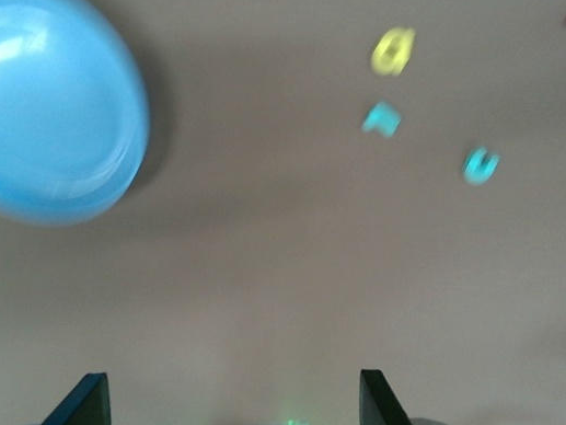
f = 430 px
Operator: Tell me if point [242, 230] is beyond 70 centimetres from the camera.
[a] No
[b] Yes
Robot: a
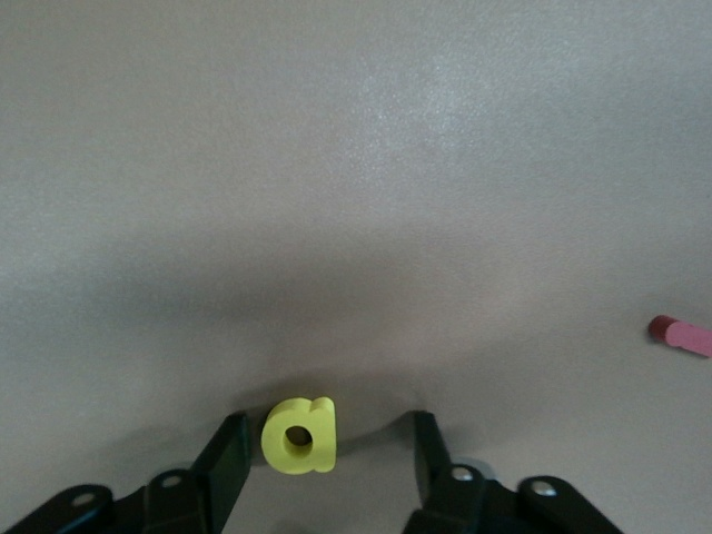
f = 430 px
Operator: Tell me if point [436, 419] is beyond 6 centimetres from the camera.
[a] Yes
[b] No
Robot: a
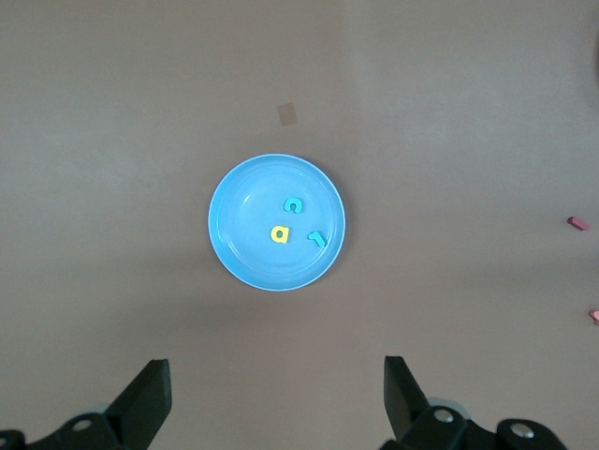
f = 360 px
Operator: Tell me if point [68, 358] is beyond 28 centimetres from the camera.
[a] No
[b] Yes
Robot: b
